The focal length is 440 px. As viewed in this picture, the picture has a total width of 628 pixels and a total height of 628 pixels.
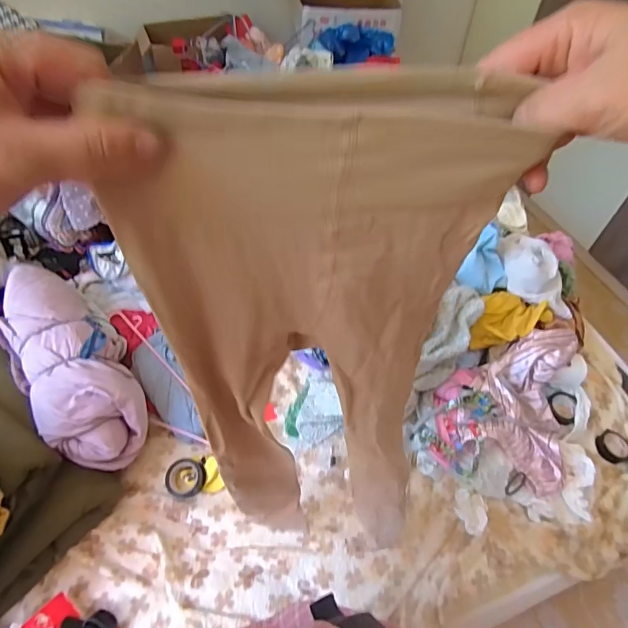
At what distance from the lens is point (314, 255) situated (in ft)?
0.894

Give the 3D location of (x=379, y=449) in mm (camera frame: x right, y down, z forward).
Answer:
(69, 142, 459)

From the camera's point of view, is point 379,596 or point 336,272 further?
point 379,596

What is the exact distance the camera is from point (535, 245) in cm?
100.7

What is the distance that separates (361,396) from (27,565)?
25.43 inches

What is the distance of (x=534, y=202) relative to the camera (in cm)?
194.3

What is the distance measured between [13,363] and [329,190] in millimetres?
848

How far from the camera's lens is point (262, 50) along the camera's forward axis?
4.889 ft

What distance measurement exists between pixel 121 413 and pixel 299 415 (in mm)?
338

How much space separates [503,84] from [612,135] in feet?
0.184

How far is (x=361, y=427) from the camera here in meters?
0.431

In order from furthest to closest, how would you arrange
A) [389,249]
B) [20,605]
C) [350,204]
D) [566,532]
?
[566,532]
[20,605]
[389,249]
[350,204]

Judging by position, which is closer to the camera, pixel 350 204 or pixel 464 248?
pixel 350 204

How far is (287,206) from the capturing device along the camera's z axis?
249 millimetres

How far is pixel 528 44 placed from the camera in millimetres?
214

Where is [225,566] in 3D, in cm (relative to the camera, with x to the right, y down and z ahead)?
(-15.1, 43.2, 74.6)

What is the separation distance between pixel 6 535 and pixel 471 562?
74.9 centimetres

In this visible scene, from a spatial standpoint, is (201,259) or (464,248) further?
(464,248)

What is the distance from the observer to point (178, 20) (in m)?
1.429

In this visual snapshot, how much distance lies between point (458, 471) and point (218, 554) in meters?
0.469

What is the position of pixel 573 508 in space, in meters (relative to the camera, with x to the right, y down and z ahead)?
(0.481, 0.361, 0.811)

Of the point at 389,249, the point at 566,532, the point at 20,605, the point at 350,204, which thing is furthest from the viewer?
the point at 566,532

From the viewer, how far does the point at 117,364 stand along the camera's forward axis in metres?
0.882
